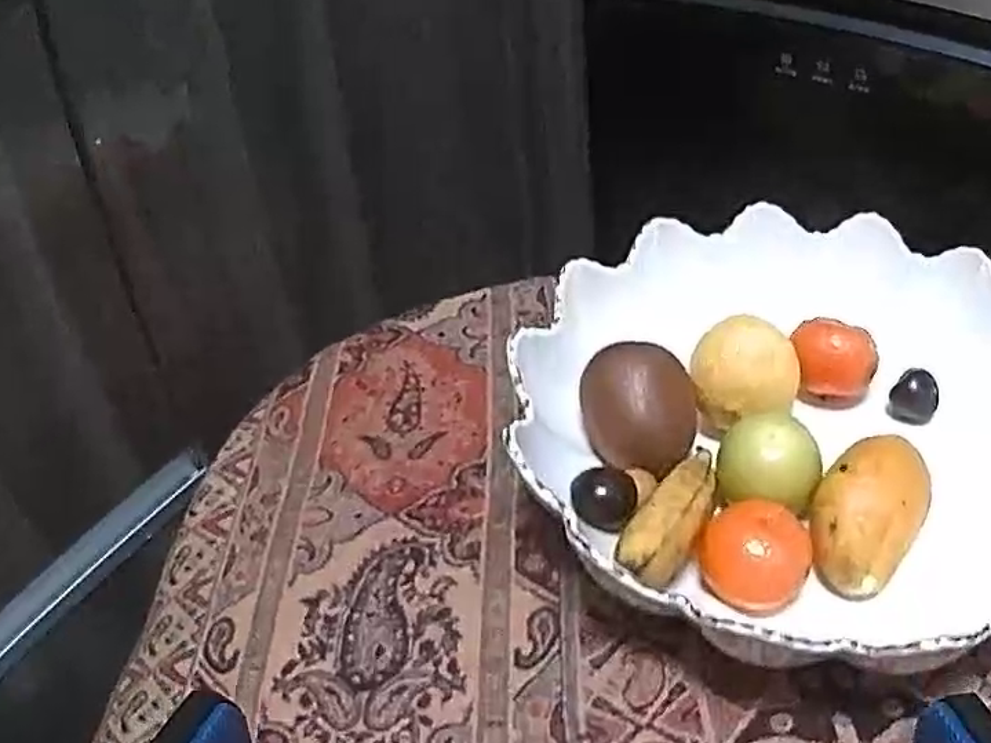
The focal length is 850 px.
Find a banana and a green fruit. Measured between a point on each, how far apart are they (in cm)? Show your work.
Banana: at (656, 545), depth ≈ 31.9 cm
Green fruit: at (771, 456), depth ≈ 35.5 cm
Offset across the image ≈ 6.2 cm
Depth offset = 35.5 − 31.9 = 3.6 cm
Distance = √(offset across the image² + depth offset²) = √(6.2² + 3.6²) = 7.2 cm
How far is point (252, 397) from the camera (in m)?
0.548
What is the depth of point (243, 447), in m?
0.439
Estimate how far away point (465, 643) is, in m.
0.346
